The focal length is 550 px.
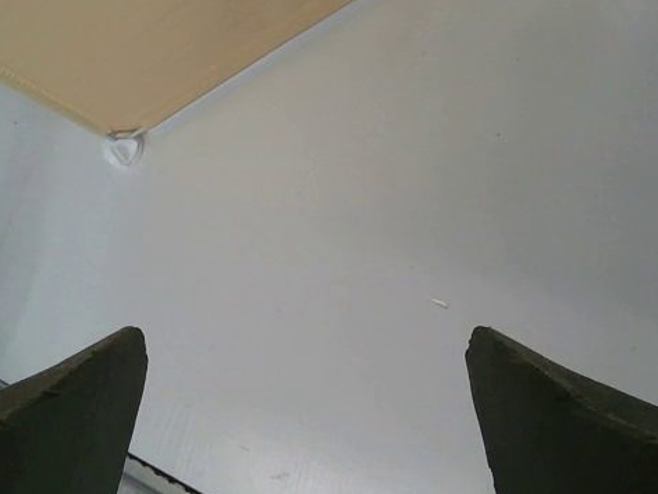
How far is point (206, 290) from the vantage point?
414 mm

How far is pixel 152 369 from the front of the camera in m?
0.42

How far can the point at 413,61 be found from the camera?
0.39 meters

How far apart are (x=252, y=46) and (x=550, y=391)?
0.39 m

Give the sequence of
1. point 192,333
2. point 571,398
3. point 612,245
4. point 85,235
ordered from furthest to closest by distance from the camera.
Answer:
point 85,235, point 192,333, point 612,245, point 571,398

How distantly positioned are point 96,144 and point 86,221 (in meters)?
0.07

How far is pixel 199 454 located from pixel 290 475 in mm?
74

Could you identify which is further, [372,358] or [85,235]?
[85,235]

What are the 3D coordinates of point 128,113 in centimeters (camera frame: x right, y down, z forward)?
(-16.3, -10.8, 44.2)

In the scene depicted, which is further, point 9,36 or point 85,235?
point 85,235

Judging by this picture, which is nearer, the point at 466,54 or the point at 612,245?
the point at 612,245

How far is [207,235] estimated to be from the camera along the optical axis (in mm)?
425

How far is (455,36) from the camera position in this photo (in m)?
0.38

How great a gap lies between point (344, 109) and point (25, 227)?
0.33m

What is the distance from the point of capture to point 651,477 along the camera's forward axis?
68 millimetres

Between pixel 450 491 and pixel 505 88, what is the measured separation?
0.25 m

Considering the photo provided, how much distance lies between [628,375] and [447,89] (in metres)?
0.21

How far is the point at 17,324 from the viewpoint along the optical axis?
48.8cm

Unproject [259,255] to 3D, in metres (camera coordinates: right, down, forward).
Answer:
(-0.052, 0.006, 0.402)

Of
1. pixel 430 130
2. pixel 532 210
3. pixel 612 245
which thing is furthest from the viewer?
pixel 430 130

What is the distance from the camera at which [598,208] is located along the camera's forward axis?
1.050 ft

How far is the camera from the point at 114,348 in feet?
0.41

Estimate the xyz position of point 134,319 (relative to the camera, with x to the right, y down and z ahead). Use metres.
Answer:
(-0.159, 0.059, 0.434)
